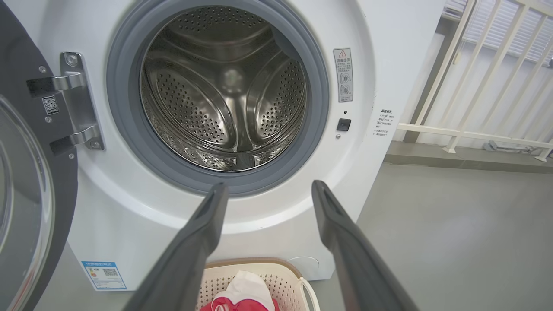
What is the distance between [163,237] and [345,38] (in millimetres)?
448

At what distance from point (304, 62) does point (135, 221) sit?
38.5cm

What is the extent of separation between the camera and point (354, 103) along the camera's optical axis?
352 mm

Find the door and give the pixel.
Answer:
(26, 195)

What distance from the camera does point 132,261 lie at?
1.380ft

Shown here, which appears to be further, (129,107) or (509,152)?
(509,152)

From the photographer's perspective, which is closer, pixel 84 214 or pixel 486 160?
pixel 84 214

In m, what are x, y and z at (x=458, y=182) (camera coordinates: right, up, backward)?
(1.158, -0.116, -1.309)

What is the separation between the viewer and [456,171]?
1413 millimetres

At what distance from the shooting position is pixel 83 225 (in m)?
0.365

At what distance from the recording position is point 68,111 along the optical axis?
255mm

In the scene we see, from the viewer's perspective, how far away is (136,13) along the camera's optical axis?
0.804 feet

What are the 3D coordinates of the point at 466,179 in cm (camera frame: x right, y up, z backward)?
(125.0, -10.3, -134.3)

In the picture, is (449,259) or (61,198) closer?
(61,198)

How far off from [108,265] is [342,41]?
23.93 inches

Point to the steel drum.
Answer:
(225, 86)

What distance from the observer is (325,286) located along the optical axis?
508 millimetres

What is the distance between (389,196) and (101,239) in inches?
44.49

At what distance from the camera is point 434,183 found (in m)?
1.272
